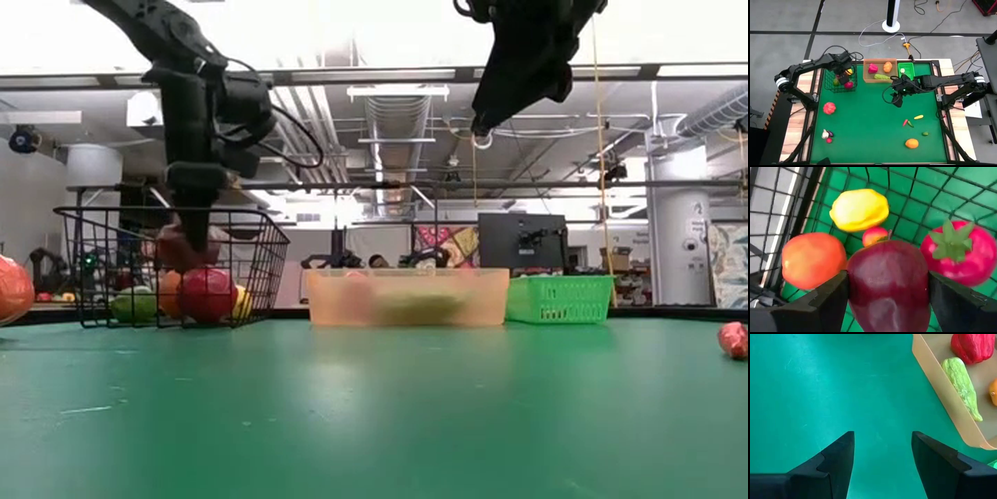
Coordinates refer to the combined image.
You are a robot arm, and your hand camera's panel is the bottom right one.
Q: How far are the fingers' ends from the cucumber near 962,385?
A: 233 mm
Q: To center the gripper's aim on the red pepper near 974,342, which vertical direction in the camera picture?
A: Up
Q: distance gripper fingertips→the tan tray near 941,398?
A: 238 mm
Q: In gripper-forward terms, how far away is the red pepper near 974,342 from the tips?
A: 226 mm
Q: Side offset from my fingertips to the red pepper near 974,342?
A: Right: 175 mm
